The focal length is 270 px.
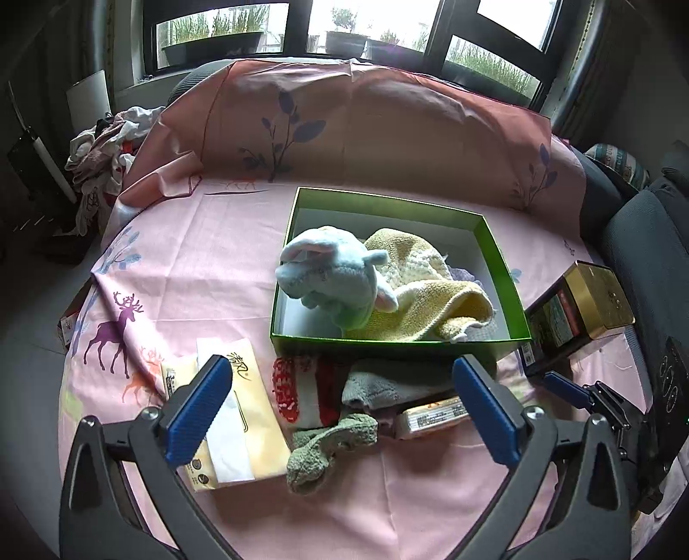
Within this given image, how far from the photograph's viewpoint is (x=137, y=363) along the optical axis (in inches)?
8.26

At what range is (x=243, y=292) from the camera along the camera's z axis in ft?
0.976

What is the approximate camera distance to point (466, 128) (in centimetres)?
44.7

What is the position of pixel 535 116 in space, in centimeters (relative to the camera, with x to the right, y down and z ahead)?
(45.6, -39.8, 41.7)

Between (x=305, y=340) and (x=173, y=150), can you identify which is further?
(x=173, y=150)

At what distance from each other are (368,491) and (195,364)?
19.7 centimetres

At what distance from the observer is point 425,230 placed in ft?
1.217

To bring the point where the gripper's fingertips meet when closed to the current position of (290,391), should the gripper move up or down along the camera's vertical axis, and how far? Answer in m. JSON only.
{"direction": "down", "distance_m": 0.060}

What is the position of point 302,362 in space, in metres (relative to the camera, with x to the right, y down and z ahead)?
(-0.038, 0.071, 0.225)

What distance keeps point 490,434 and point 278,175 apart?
0.495 meters

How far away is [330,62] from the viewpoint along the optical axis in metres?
0.401

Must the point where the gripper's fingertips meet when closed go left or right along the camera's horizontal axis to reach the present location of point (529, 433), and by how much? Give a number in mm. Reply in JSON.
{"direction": "right", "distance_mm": 57}

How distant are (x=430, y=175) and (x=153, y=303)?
537 mm

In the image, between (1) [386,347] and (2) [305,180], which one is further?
(2) [305,180]

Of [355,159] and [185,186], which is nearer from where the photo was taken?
[185,186]

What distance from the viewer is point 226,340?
262 millimetres

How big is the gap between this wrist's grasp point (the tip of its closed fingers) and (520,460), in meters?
0.097

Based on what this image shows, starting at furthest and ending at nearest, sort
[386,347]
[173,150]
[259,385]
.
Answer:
[173,150] → [386,347] → [259,385]

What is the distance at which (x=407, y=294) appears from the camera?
25.6cm

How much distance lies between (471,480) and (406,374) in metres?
0.153

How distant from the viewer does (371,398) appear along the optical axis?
0.684ft

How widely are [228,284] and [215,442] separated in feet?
0.636

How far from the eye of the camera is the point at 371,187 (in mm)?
479

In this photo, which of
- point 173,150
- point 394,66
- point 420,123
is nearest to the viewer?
point 173,150

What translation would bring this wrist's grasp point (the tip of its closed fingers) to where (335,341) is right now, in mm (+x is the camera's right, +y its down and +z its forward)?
(-8, 13, 80)

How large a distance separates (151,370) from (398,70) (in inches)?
25.65

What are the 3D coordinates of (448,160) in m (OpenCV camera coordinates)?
(0.214, -0.254, 0.480)
